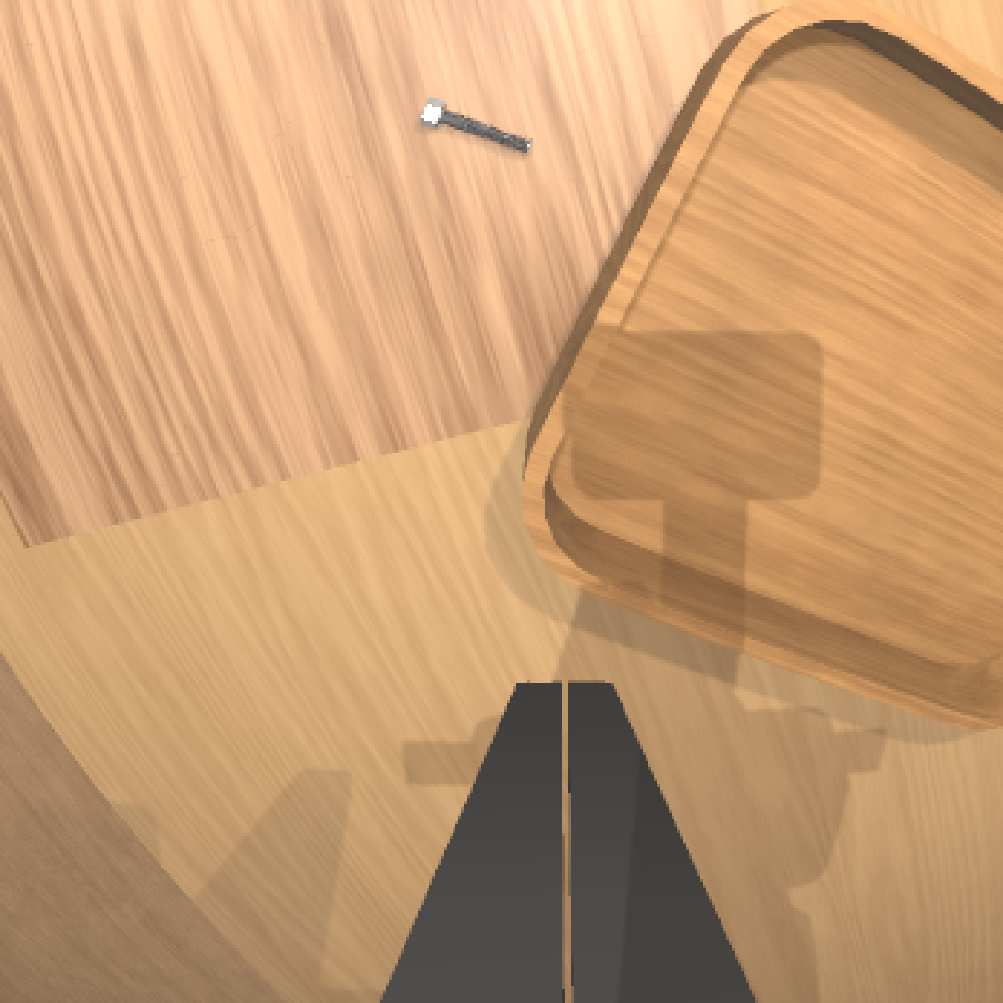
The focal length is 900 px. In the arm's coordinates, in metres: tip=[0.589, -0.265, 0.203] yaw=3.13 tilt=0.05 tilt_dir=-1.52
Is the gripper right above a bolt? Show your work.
Bolt: at (468, 125)
Going straight down, the gripper lands at: (564, 339)
Gap right in the image ≈ -0.034 m
Gap up in the image ≈ 0.082 m
Image right, in the arm's axes = (cos(yaw), sin(yaw)) = (cos(3.13), sin(3.13)) = (-1.000, 0.012)
Image up, in the arm's axes = (-sin(yaw), cos(yaw)) = (-0.012, -1.000)
Move = gap right × image right + gap up × image up = -0.034 × (-1.000, 0.012) + 0.082 × (-0.012, -1.000) = (0.033, -0.082) m
Target = tip + move = (0.589, -0.265) + (0.033, -0.082) = (0.622, -0.347) m
Length of the move = √(0.033² + (-0.082)²) = 0.088 m
Lined up (within 0.02 m)? 0.088 ≥ 0.02, so no
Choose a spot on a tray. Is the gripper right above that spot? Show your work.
Tray: at (892, 376)
Going straight down, the gripper lands at: (564, 339)
Gap right in the image ≈ 0.130 m
Gap up in the image ≈ -0.012 m
Image right, in the arm's axes = (cos(yaw), sin(yaw)) = (cos(3.13), sin(3.13)) = (-1.000, 0.012)
Image up, in the arm's axes = (-sin(yaw), cos(yaw)) = (-0.012, -1.000)
Move = gap right × image right + gap up × image up = 0.130 × (-1.000, 0.012) + (-0.012) × (-0.012, -1.000) = (-0.130, 0.014) m
Target = tip + move = (0.589, -0.265) + (-0.130, 0.014) = (0.459, -0.251) m
Length of the move = √((-0.130)² + 0.014²) = 0.131 m
Lined up (within 0.02 m)? 0.131 ≥ 0.02, so no
